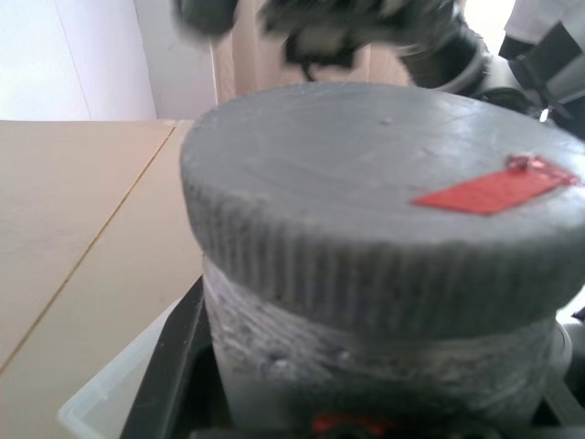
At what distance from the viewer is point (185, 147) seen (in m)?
0.062

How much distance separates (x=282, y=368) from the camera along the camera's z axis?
60mm

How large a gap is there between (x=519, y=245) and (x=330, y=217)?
0.076 feet

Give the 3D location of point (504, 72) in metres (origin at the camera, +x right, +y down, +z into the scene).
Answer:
(0.170, -0.119, 0.286)

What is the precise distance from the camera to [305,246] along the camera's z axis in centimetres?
4.6

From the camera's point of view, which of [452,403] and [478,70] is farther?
[478,70]

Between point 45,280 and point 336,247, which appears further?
point 45,280

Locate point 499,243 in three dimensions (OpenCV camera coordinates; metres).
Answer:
(0.025, 0.003, 0.043)

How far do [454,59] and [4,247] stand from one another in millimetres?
475

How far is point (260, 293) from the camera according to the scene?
55 millimetres

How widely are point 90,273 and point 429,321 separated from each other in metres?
0.377

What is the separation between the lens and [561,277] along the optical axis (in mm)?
45

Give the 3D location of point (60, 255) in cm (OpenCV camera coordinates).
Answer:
(-24.3, 3.7, 37.4)

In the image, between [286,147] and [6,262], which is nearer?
[286,147]

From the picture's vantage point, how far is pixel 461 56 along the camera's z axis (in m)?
0.270

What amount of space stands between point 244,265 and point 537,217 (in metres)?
0.040

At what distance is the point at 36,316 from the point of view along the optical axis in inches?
12.13

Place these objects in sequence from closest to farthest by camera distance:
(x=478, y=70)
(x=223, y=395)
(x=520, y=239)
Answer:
(x=520, y=239) → (x=223, y=395) → (x=478, y=70)

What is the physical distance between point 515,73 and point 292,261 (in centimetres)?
32.6

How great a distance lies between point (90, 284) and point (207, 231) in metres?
0.343

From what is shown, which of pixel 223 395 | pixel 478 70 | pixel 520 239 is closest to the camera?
pixel 520 239

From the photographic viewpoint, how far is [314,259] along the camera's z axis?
1.85 inches

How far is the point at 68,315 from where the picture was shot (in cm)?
30.9
